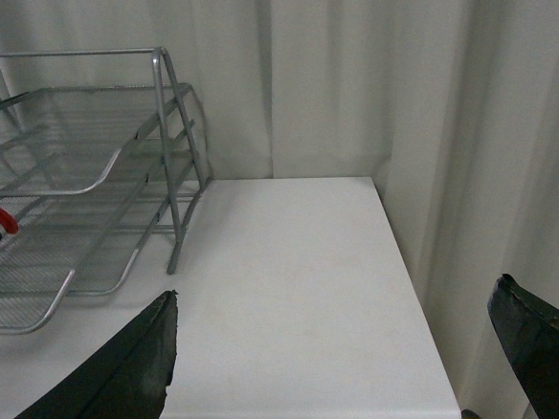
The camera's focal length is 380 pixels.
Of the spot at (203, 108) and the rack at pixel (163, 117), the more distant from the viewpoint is the spot at (203, 108).
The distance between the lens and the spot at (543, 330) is 78 mm.
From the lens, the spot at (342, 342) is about 408 mm away.
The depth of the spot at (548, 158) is 626 mm.
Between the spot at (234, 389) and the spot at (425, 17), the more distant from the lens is the spot at (425, 17).
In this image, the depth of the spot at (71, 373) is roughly 70 mm.
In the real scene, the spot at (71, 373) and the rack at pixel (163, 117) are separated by 460 mm, point to point.
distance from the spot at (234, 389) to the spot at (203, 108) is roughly 461 mm
